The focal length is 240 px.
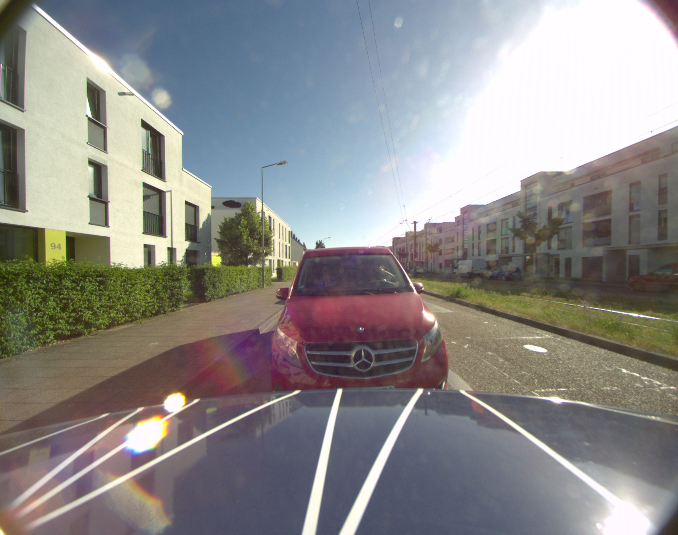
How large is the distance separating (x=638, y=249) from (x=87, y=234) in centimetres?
3217

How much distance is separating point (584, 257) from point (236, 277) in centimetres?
3289

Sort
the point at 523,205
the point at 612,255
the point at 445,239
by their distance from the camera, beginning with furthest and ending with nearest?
the point at 445,239
the point at 523,205
the point at 612,255

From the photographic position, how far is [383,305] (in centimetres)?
289

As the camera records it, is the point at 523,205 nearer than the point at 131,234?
No

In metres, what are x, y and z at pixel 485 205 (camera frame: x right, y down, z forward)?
(25.99, -11.53, 42.77)

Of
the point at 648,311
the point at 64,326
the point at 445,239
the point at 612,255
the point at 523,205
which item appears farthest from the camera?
the point at 445,239

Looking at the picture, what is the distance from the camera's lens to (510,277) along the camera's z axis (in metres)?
24.7

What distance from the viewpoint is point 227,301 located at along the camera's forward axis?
418 inches

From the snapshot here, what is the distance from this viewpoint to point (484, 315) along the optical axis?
7.42 metres

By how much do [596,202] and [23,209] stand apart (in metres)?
39.8

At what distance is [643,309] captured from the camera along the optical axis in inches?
341

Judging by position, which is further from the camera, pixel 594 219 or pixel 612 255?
pixel 594 219

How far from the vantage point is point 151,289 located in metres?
6.63

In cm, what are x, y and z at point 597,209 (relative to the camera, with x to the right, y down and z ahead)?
(2519, -595, 2336)

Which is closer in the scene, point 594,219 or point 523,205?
point 594,219

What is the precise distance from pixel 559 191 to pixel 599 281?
1238 cm

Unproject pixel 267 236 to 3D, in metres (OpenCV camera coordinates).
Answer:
(-5.45, -2.56, 17.87)

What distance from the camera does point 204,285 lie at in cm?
943

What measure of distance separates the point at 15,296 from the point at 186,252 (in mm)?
11319

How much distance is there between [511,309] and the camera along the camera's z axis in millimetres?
7159

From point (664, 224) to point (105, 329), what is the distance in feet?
114

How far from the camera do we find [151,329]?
6.06m
